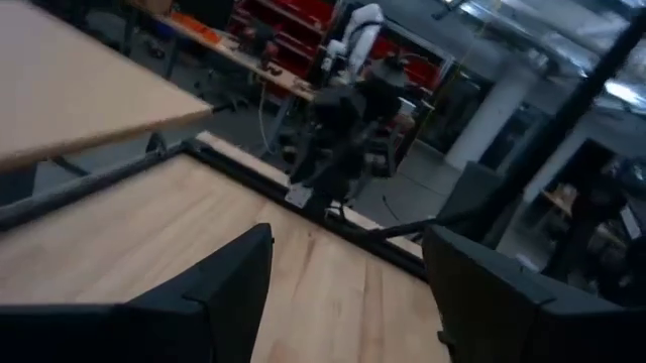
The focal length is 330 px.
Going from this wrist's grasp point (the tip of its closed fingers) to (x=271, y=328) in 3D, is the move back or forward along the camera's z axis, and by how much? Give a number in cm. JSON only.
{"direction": "forward", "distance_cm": 39.5}

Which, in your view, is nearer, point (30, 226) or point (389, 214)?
point (30, 226)

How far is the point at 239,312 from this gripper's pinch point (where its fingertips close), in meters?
0.047

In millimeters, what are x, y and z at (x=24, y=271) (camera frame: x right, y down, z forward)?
(-370, 107, 400)

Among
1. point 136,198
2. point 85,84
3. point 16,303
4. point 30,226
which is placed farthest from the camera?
point 85,84

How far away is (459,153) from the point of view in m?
5.173

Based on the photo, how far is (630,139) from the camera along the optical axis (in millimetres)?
4256

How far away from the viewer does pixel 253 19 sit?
13.209 feet

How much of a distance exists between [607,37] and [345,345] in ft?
15.921

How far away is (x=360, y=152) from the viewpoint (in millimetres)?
461

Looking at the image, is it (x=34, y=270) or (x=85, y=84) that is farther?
(x=85, y=84)

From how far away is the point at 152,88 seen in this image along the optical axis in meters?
0.981

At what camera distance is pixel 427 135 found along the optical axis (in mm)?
5167

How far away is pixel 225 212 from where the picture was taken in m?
0.701

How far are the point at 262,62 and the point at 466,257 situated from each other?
122.21 inches

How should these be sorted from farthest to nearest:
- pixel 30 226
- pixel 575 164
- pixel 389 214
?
pixel 575 164, pixel 389 214, pixel 30 226

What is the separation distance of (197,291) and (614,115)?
576.4cm

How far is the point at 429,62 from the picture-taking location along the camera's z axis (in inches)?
176.71

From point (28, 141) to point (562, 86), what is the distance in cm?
579.7

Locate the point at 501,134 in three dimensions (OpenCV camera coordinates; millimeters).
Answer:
(2687, -766, 4962)

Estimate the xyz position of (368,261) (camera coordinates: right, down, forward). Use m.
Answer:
(0.109, 0.191, 0.811)

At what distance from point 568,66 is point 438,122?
186.4 centimetres

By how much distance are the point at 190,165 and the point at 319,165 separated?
1.460ft

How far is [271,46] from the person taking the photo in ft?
9.437

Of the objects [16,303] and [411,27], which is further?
[411,27]

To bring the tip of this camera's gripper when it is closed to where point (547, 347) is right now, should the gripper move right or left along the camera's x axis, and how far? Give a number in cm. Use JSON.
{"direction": "right", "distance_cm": 2.9}

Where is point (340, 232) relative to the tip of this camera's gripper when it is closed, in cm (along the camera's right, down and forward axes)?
(3.0, 10.4, 73.6)
